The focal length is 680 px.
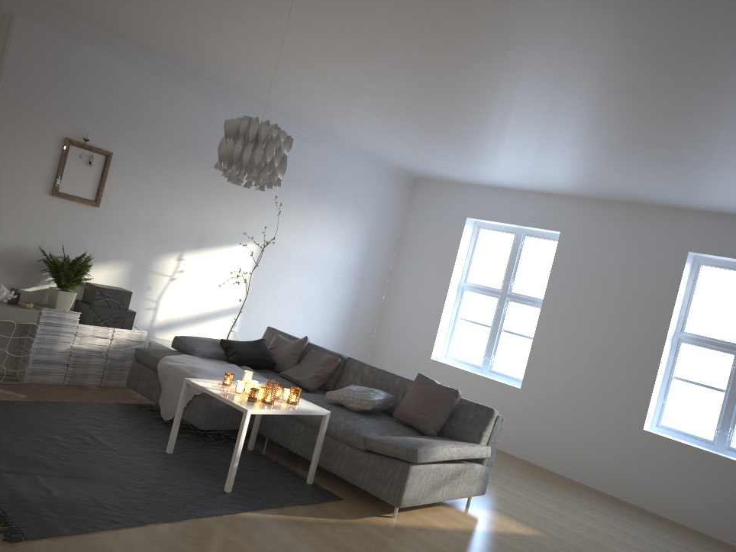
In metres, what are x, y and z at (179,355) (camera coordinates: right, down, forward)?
(-1.51, 0.64, 5.44)

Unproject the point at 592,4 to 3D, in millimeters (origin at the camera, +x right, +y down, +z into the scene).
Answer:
(952, -1150, 2864)

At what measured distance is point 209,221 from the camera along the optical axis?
6.46m

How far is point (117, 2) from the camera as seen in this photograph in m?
4.51

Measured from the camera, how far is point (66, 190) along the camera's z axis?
17.8ft

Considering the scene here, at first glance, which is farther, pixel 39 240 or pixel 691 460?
pixel 691 460

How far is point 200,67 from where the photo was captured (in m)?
5.68

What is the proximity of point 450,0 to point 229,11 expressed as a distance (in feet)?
5.14

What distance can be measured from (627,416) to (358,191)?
3.77 meters

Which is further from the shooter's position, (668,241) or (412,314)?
(412,314)

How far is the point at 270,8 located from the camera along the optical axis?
3900 mm

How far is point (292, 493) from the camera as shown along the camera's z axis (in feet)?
13.9

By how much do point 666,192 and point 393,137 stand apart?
2.50m

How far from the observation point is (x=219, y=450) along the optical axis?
474 centimetres

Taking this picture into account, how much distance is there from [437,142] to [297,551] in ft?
12.9

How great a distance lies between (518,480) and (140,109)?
4607mm

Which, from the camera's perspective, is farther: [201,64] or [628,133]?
[201,64]

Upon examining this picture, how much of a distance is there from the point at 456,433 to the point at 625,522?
73.2 inches

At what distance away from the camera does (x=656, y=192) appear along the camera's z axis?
597 centimetres

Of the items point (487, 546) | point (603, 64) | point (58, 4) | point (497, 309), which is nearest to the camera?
point (603, 64)

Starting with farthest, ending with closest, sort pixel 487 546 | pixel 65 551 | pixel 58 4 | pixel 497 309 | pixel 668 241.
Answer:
pixel 497 309 → pixel 668 241 → pixel 58 4 → pixel 487 546 → pixel 65 551

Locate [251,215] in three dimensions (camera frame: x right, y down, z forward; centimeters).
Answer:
(-117, -60, 681)

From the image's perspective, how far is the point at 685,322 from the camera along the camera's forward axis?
640 cm
